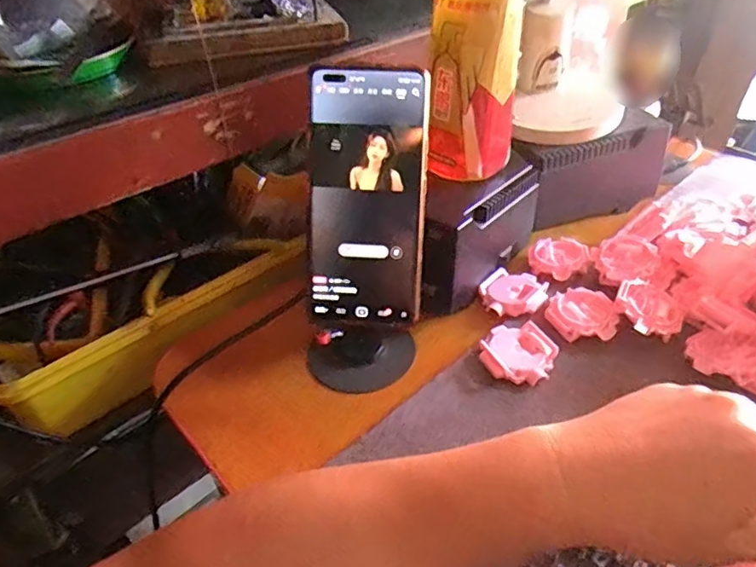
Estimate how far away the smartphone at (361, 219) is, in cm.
35.9
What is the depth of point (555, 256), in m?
0.494
